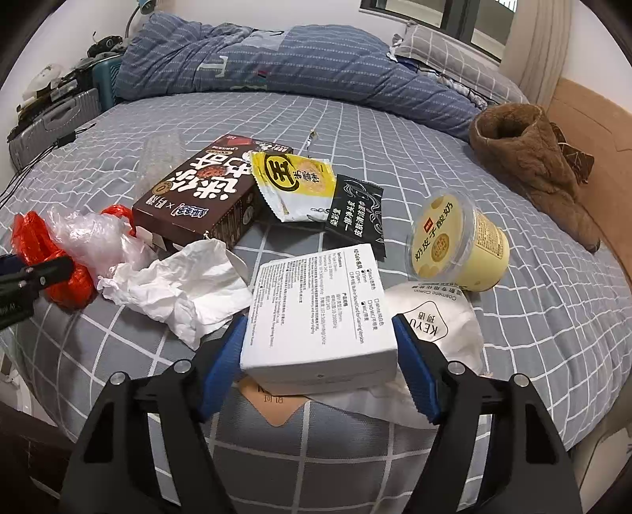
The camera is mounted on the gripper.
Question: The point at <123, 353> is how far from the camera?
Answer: approx. 112 mm

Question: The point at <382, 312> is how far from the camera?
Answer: approx. 98 mm

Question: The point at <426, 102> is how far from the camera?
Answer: approx. 640 mm

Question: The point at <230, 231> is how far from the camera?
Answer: approx. 178 mm

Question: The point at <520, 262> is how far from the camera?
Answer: approx. 254 mm

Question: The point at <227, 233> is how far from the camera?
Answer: approx. 174 mm

